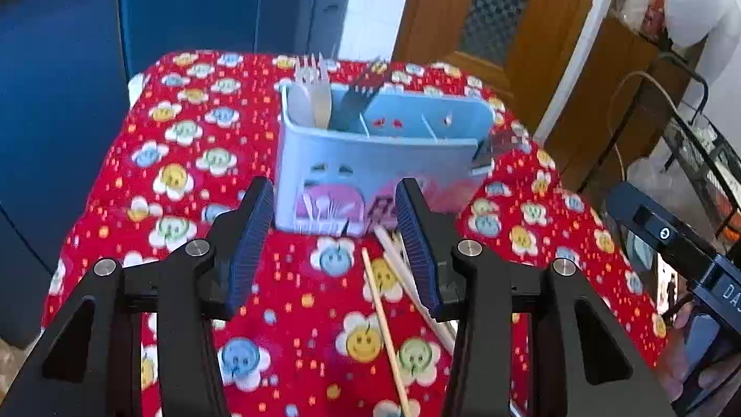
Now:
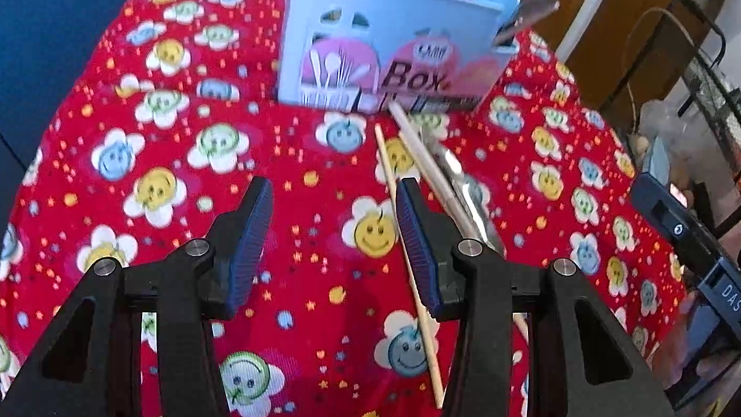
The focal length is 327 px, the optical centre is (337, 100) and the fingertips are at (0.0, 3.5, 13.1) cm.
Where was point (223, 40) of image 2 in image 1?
[222, 165]
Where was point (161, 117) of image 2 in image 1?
[172, 244]
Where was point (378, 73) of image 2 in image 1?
[363, 208]
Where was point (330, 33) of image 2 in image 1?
[319, 180]
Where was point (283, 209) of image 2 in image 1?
[285, 326]
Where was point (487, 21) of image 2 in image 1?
[461, 155]
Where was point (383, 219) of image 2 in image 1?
[370, 331]
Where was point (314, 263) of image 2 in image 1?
[313, 369]
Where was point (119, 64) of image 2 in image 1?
[128, 185]
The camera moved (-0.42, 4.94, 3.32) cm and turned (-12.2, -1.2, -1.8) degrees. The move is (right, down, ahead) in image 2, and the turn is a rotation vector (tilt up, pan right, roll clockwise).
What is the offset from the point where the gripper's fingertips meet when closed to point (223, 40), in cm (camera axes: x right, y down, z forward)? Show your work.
In image 1: (222, 165)
Lens distortion: too large to triangulate
Depth by eye ≈ 28.4 cm
Right of the camera ≈ -10.4 cm
Down from the camera ≈ -5.5 cm
Offset = (right, down, depth) - fingertips = (-10.4, -5.5, 28.4) - (0.0, 3.5, 13.1) = (-10.4, -9.0, 15.3) cm
Between the fingers? no
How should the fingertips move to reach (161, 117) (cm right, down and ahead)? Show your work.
In image 1: (172, 244)
Lens distortion: too large to triangulate
Depth by eye ≈ 20.9 cm
Right of the camera ≈ -12.5 cm
Down from the camera ≈ 1.2 cm
Offset = (right, down, depth) - fingertips = (-12.5, 1.2, 20.9) - (0.0, 3.5, 13.1) = (-12.5, -2.3, 7.8) cm
Between the fingers? no
